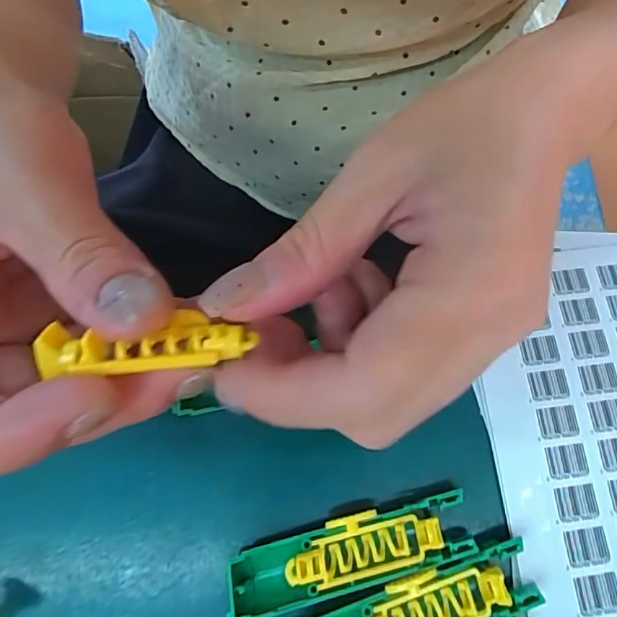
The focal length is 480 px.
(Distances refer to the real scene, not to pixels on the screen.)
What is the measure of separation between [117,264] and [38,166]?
0.036 meters

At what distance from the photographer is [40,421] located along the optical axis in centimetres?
12.0

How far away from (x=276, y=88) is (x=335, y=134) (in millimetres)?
46

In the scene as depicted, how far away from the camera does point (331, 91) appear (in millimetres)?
277

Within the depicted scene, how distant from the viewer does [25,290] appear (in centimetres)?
15.2

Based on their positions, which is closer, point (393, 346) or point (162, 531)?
point (393, 346)

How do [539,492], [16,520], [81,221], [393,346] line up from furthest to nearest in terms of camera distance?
[16,520]
[539,492]
[81,221]
[393,346]

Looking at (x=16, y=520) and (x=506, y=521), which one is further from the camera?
(x=16, y=520)

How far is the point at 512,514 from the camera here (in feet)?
0.565

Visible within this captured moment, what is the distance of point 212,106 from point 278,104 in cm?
4.9

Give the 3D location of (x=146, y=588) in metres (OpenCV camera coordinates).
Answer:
(-0.049, 0.086, 0.187)

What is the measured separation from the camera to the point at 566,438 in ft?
0.574

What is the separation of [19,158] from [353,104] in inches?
7.76

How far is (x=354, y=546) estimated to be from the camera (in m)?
0.170

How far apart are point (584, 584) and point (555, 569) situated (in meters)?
0.011

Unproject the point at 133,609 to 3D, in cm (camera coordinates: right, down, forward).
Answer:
(-5.2, 9.1, 18.8)

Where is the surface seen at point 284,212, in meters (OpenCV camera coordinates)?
(-0.015, -0.079, 0.367)

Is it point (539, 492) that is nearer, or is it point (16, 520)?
point (539, 492)

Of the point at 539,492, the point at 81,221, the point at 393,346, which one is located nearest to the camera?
the point at 393,346

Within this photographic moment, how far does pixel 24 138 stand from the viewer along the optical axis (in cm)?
13.6

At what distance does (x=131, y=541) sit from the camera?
0.191 metres

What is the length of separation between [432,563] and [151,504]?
0.097 metres

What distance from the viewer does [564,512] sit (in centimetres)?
17.1
